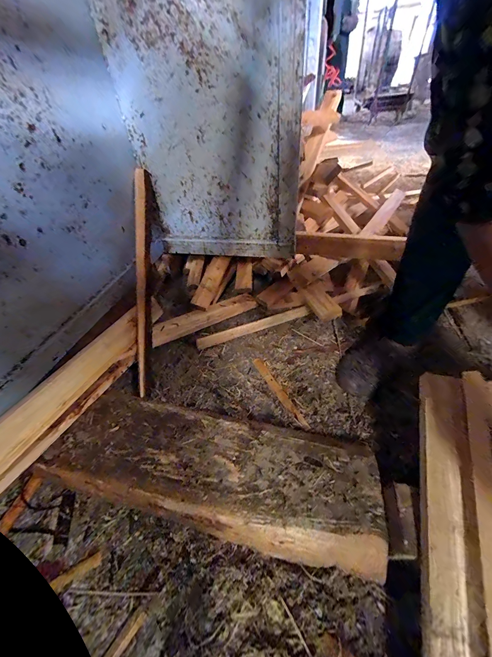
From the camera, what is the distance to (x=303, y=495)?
0.342 m

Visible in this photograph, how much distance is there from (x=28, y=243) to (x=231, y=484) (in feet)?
1.400

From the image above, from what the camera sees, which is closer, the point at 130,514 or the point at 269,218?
the point at 130,514

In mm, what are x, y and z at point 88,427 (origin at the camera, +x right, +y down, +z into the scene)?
(-248, 155, 412)

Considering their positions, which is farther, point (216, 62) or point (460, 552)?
point (216, 62)

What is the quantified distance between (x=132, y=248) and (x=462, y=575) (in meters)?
0.691

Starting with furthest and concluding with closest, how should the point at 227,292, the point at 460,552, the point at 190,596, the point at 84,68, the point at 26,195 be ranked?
the point at 227,292
the point at 84,68
the point at 26,195
the point at 190,596
the point at 460,552

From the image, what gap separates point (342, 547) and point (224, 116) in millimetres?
690

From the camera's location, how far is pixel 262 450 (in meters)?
0.385

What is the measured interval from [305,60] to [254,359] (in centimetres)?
51.2

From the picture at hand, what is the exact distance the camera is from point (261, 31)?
1.313 feet

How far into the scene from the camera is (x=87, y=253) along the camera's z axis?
17.99 inches

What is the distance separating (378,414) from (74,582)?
49.3 centimetres

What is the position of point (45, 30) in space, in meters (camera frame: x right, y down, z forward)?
(-0.273, -0.405, 0.356)

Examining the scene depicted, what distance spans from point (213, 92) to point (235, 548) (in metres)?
0.712

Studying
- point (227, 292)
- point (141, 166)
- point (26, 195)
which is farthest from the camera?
point (227, 292)

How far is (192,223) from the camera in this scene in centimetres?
63.3

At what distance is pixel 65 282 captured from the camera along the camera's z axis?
0.422m

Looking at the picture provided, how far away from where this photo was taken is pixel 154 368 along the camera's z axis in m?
0.557

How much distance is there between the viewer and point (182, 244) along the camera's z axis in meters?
0.664

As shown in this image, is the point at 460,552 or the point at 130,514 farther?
the point at 130,514

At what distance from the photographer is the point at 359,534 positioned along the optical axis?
1.042 feet

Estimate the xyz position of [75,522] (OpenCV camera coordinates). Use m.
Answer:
(-0.239, 0.271, 0.367)
